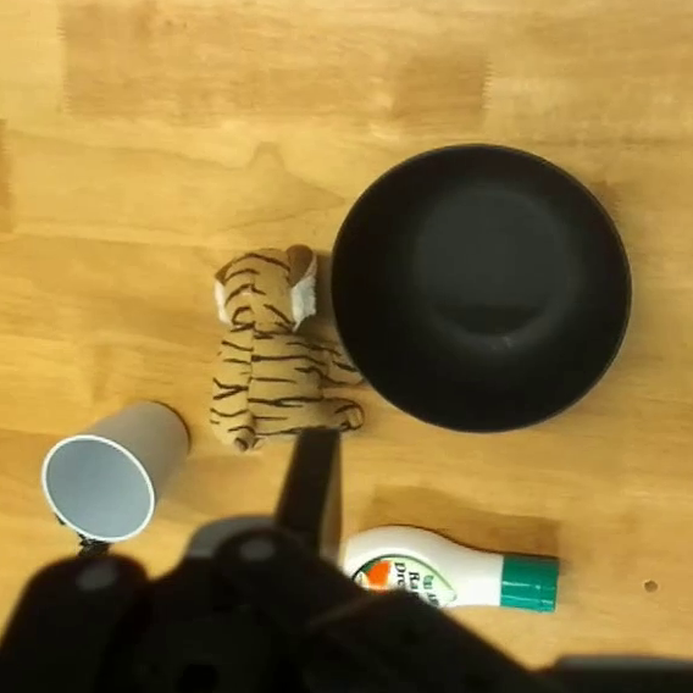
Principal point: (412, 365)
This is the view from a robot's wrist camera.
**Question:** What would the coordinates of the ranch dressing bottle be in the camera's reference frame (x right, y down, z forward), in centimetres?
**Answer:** -0.8, 13.3, 61.7

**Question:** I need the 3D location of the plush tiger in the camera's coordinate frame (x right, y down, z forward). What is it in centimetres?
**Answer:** -7.9, 0.0, 54.0

